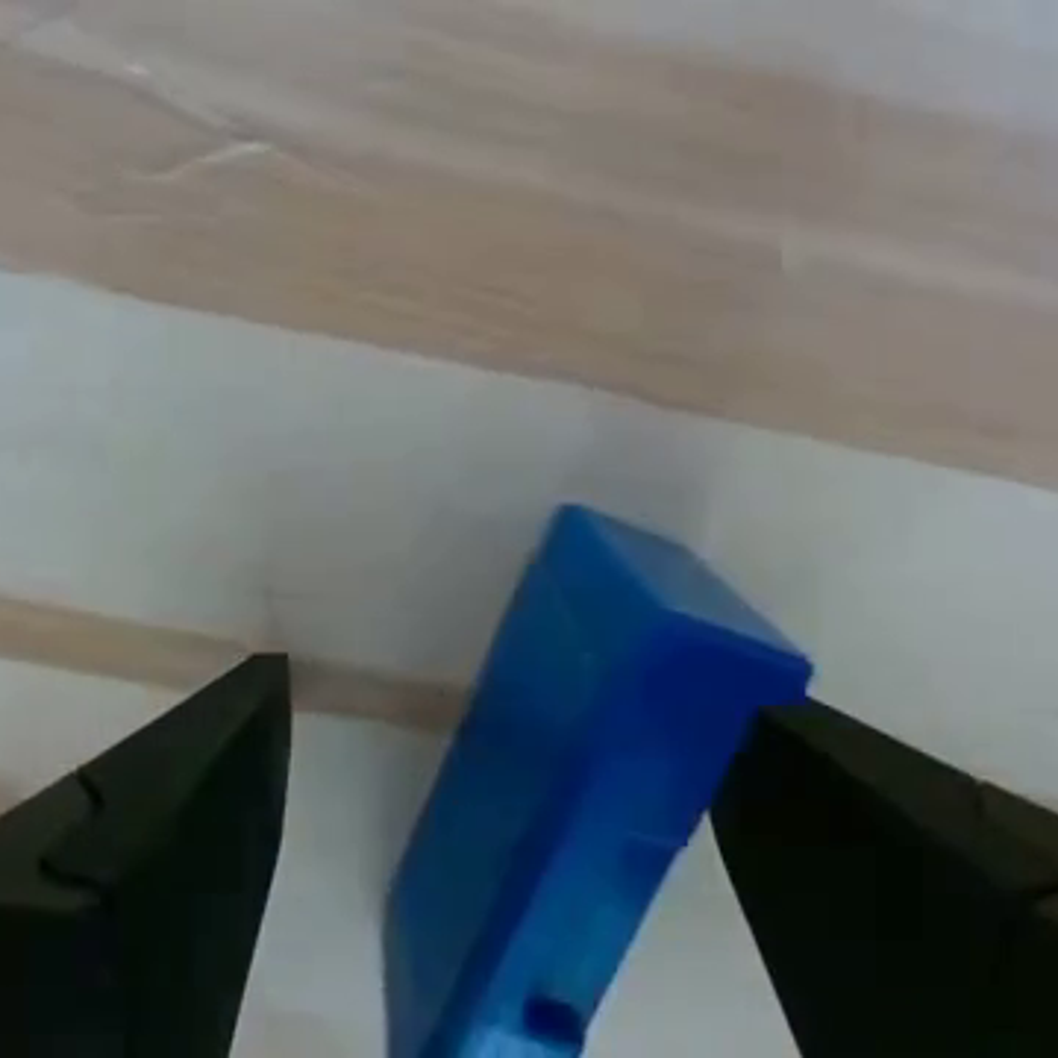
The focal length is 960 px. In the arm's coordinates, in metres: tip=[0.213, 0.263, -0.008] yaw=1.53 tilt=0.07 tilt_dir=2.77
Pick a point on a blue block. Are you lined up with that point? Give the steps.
Blue block: pixel (598, 768)
Where the gripper would land: (498, 694)
Error right in the image ≈ 0.007 m
Error up in the image ≈ 0.004 m
Image right, in the arm's axes = (cos(yaw), sin(yaw)) = (cos(1.53), sin(1.53)) = (0.041, 0.999)
Image up, in the arm's axes = (-sin(yaw), cos(yaw)) = (-0.999, 0.041)
Move = error right × image right + error up × image up = 0.007 × (0.041, 0.999) + 0.004 × (-0.999, 0.041) = (-0.004, 0.007) m
Goal = tip + move = (0.213, 0.263) + (-0.004, 0.007) = (0.209, 0.270) m
Length of the move = √((-0.004)² + 0.007²) = 0.008 m
Lined up (within 0.02 m)? 0.008 < 0.02, so yes
